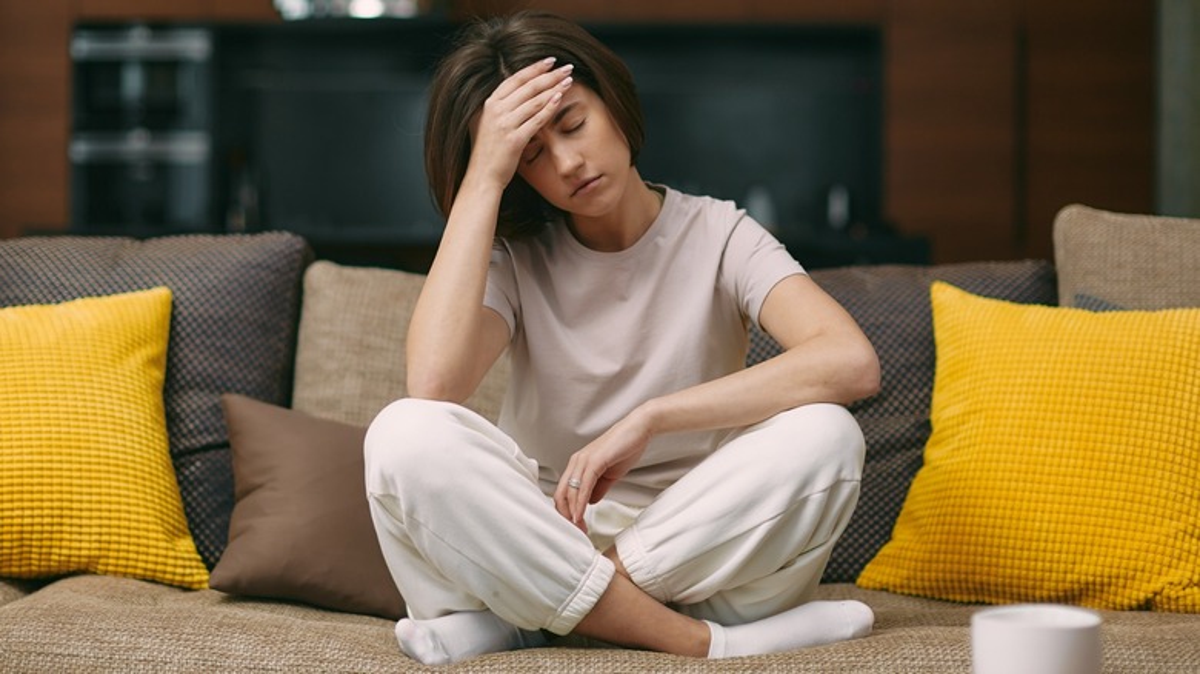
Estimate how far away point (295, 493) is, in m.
3.39
